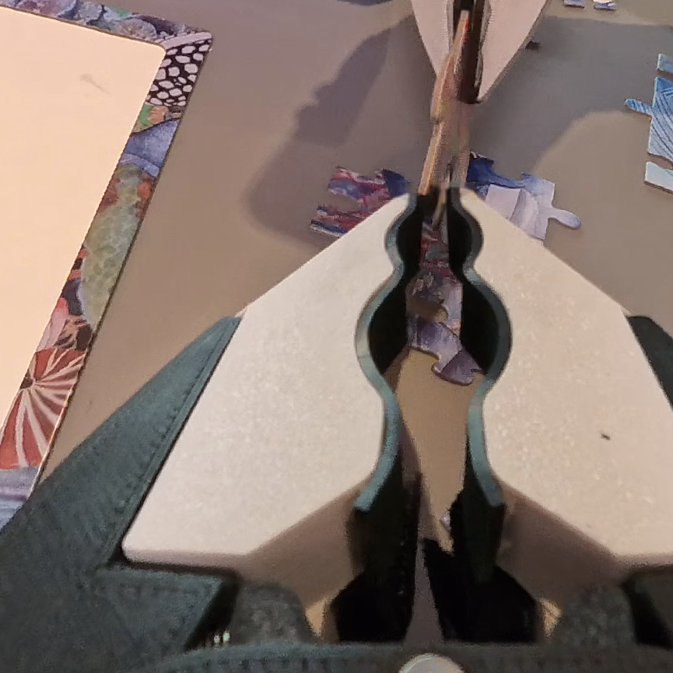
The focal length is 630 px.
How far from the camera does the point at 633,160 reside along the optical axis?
0.282m

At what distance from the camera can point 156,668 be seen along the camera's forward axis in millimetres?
58

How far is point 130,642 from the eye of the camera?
6.4 centimetres

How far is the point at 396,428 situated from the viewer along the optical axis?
80 millimetres

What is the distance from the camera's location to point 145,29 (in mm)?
277
